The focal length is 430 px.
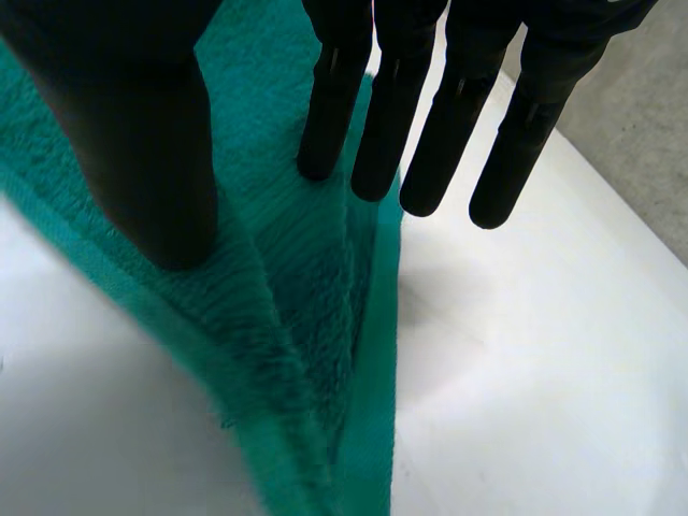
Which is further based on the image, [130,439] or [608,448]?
[608,448]

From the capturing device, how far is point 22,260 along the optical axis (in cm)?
12.0

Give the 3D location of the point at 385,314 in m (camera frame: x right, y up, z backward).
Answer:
(0.019, -0.025, -0.178)

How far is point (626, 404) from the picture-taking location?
23.3 cm

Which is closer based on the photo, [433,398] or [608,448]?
[433,398]

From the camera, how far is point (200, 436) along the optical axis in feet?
0.375

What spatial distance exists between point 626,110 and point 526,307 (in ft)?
1.506

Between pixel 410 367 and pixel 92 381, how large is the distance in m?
0.110

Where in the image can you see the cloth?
(281, 312)

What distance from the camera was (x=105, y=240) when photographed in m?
0.131

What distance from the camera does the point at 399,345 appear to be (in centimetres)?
17.3

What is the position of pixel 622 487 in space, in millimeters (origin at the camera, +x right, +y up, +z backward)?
(128, -105, -190)

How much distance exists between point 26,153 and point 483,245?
228 millimetres

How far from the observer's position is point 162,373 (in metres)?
0.119

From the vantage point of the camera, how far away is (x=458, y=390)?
0.174 meters

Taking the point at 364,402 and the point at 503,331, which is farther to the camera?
the point at 503,331

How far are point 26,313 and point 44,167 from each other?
5.2cm

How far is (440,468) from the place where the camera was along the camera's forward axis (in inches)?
5.79
